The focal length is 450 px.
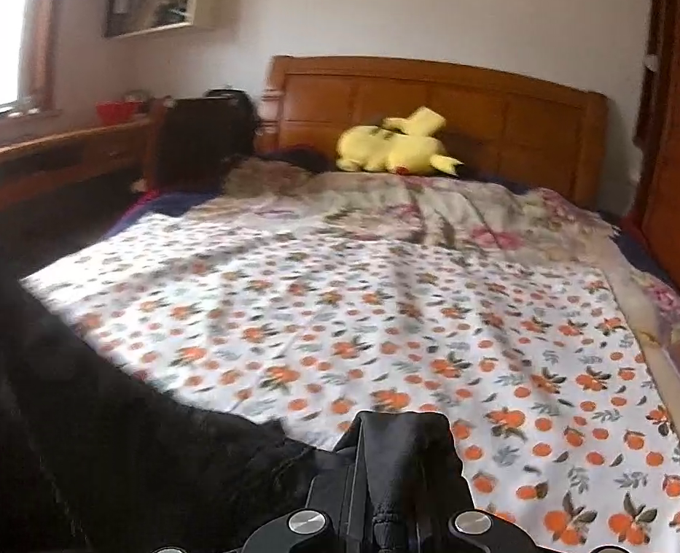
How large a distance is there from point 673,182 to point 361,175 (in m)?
1.09

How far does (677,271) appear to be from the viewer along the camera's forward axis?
1020 millimetres

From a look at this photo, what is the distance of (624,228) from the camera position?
1.32 metres

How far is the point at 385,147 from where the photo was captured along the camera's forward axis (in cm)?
166.6

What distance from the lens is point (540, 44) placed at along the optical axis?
162.0 centimetres

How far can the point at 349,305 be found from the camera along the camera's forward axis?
756mm

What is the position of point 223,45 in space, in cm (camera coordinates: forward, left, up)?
(200.0, 60.8, 116.7)

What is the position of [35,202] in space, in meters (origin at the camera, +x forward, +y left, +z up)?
(1.321, 1.094, 0.290)

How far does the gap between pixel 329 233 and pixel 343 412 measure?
0.71 m

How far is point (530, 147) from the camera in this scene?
5.496 ft

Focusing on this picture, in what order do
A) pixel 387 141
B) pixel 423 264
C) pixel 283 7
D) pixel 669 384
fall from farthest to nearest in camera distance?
pixel 283 7 → pixel 387 141 → pixel 423 264 → pixel 669 384

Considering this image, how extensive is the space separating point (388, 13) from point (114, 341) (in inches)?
70.74

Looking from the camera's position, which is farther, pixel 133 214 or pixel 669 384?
pixel 133 214

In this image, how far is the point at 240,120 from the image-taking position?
184.2 cm

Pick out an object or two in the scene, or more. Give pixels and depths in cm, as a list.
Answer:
- wooden headboard (434,96): 174.7 cm

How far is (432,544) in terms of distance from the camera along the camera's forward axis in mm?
73

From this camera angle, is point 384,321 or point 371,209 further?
point 371,209

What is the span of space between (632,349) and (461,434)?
0.33 meters
